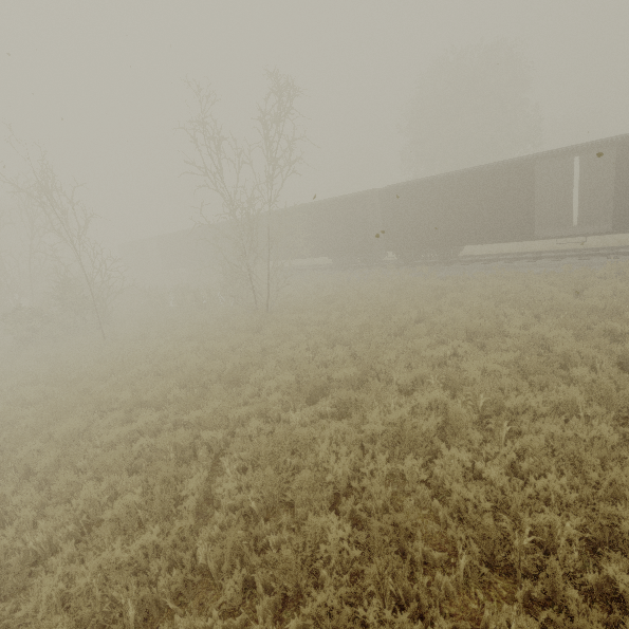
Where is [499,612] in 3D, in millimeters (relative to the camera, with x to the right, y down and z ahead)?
(1811, 2908, 3307)

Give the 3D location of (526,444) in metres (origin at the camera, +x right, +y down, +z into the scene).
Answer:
(3.43, 2.09, 5.41)

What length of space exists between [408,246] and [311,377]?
13523mm

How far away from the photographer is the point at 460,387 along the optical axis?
720cm

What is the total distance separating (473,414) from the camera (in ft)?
21.4

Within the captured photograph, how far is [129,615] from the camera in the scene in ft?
13.2

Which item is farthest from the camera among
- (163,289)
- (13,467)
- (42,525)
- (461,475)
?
(163,289)

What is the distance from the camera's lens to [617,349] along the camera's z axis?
766 cm

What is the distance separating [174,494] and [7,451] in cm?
553

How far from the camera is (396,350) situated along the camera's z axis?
1004 cm

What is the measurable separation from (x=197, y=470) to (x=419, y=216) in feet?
55.9

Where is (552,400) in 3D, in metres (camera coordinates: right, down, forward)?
(4.52, 1.62, 6.34)

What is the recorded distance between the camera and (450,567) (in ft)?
13.8

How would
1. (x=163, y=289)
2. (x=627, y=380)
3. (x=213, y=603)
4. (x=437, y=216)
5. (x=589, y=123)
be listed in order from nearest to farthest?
1. (x=213, y=603)
2. (x=627, y=380)
3. (x=437, y=216)
4. (x=163, y=289)
5. (x=589, y=123)

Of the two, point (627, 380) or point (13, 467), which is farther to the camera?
point (13, 467)

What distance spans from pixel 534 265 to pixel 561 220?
153 inches

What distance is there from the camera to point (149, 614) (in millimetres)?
4268

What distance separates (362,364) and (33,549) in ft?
23.9

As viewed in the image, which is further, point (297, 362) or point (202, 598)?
point (297, 362)

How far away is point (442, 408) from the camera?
267 inches

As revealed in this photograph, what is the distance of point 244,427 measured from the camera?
7660 mm

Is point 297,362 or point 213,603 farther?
point 297,362

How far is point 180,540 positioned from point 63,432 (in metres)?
5.56
